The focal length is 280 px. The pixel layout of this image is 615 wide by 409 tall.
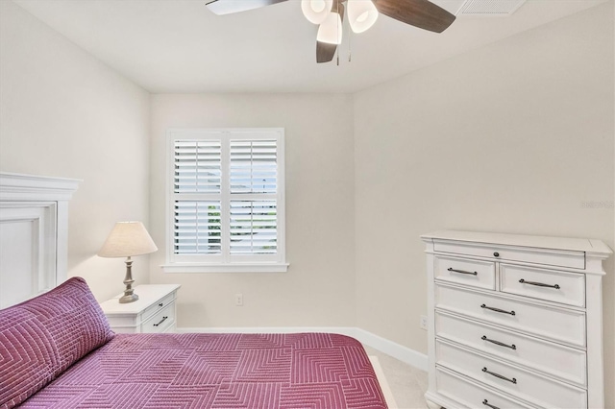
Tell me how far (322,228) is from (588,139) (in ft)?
6.86

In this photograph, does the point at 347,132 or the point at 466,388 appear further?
the point at 347,132

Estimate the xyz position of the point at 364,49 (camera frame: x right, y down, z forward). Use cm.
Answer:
(43, -118, 210)

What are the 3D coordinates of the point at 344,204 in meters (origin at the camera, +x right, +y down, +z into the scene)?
(0.39, 0.01, 2.90)

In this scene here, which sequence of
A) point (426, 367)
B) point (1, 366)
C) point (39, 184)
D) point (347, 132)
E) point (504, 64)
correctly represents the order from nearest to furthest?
point (1, 366) → point (39, 184) → point (504, 64) → point (426, 367) → point (347, 132)

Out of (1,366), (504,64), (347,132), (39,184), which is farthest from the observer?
(347,132)

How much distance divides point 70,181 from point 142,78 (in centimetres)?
125

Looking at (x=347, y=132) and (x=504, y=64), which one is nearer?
(x=504, y=64)

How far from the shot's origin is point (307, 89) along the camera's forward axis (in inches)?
111

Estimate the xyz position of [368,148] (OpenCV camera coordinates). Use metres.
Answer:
(0.62, -0.57, 2.79)

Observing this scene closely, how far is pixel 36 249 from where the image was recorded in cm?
169

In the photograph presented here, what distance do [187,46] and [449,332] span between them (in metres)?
2.74

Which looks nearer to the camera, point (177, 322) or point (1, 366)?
point (1, 366)

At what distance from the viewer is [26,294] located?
63.9 inches

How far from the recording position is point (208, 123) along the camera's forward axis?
2.91m

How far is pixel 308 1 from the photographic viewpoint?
1.14m

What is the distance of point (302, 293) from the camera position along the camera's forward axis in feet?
9.57

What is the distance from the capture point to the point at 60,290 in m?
1.38

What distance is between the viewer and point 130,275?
7.35ft

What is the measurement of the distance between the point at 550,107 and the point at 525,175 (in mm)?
461

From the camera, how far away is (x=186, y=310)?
9.54ft

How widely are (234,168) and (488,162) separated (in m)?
2.29

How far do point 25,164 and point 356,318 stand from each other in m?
2.91
